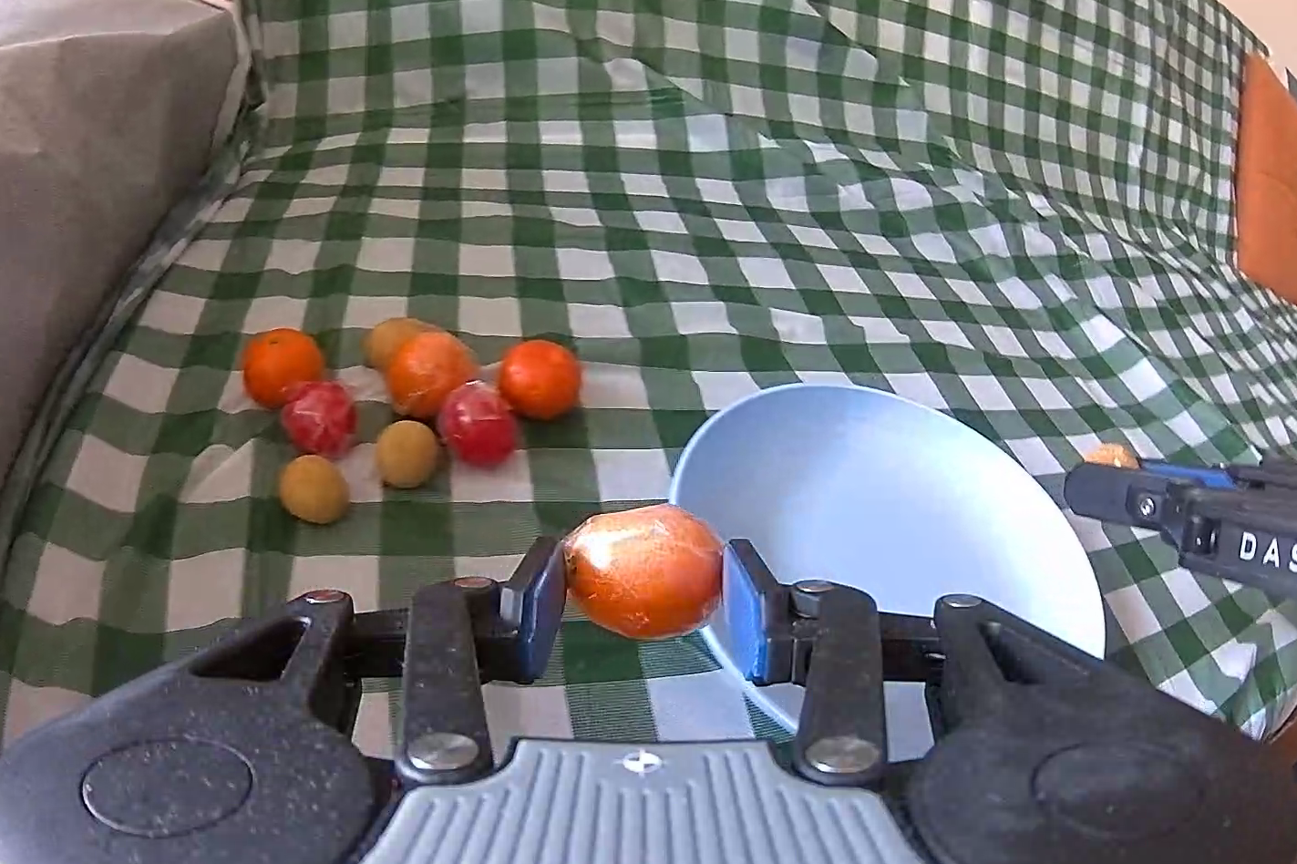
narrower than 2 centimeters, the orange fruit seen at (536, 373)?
no
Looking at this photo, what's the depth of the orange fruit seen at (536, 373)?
29.4 centimeters
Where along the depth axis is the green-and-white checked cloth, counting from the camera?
56.2 centimeters
